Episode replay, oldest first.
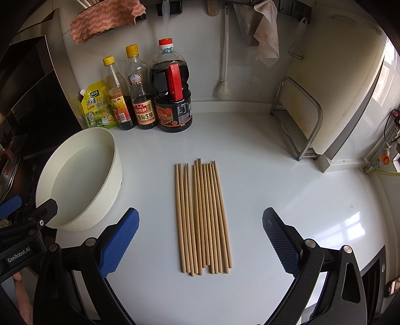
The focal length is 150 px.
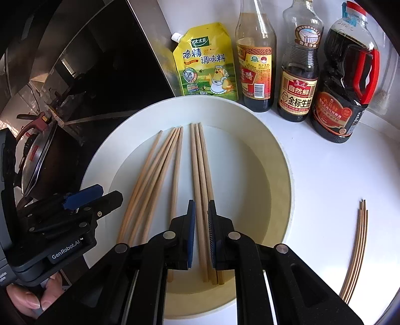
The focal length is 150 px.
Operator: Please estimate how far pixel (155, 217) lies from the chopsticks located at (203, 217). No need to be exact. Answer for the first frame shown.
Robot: ~9 centimetres
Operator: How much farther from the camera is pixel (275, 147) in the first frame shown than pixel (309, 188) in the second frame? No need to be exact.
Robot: 21 centimetres
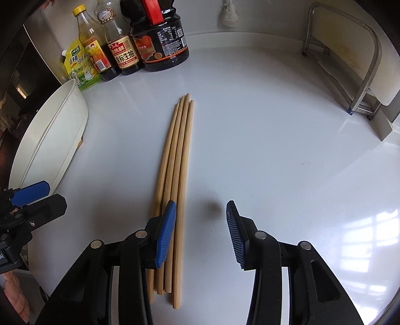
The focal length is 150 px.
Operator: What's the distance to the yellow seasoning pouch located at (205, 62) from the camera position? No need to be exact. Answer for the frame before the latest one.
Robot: ~25 centimetres
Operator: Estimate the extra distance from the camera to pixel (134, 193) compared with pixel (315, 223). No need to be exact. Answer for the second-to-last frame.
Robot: ~5 centimetres
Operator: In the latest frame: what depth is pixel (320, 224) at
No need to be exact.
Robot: ~11 centimetres
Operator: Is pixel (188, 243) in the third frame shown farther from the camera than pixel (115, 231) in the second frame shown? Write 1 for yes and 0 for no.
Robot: 0
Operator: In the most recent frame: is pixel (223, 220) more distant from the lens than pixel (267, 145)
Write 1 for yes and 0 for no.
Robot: 0
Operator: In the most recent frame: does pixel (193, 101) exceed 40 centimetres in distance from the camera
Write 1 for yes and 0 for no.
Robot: 0
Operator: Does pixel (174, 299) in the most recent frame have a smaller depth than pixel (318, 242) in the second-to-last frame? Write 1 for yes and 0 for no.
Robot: 1
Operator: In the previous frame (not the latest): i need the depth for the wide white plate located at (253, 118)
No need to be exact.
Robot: ~17 centimetres
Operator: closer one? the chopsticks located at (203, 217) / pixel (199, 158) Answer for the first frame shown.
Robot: the chopsticks located at (203, 217)
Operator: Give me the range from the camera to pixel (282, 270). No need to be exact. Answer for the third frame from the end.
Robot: ~21 centimetres
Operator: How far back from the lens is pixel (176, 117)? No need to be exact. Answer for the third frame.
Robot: ~18 centimetres
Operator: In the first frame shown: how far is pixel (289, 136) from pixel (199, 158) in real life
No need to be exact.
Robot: ~27 centimetres
